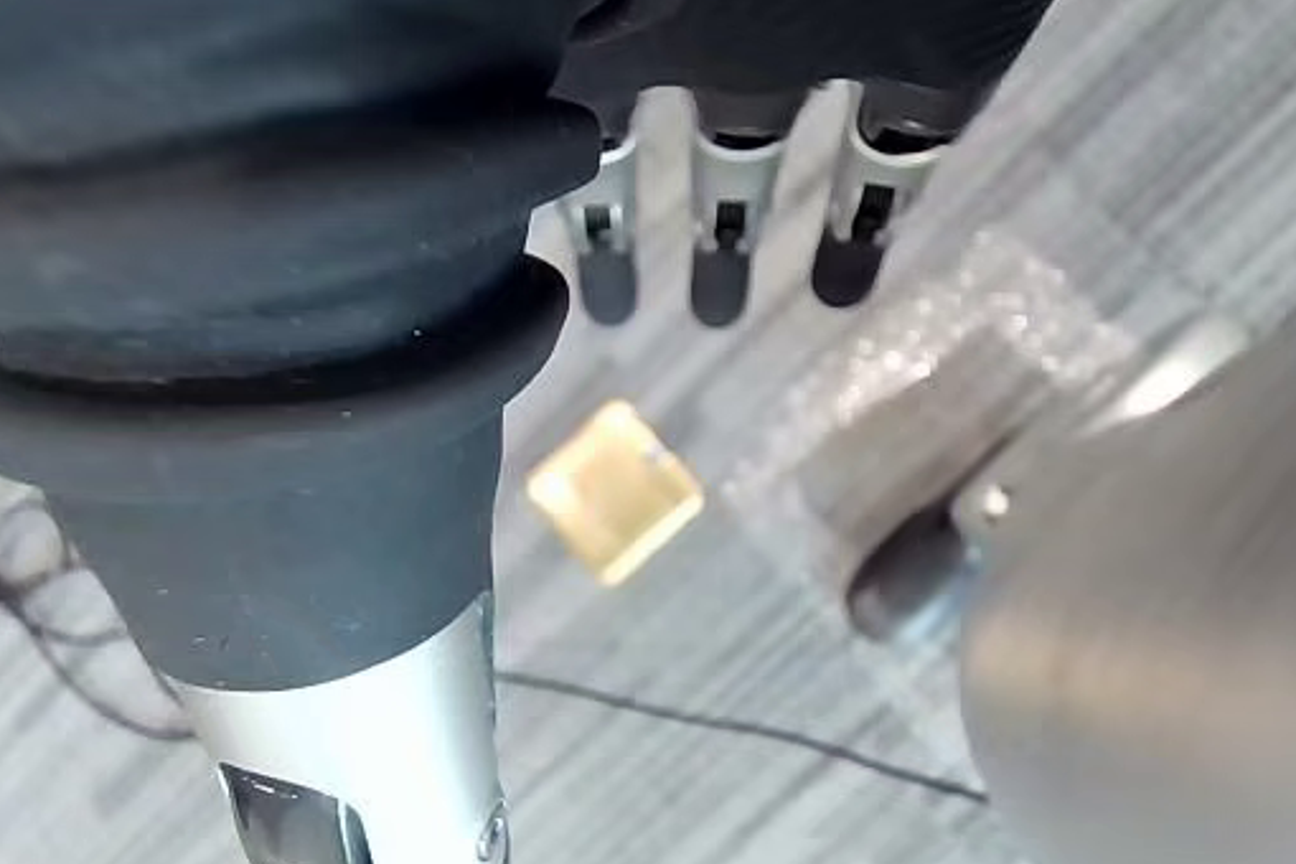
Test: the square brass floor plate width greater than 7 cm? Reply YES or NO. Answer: YES
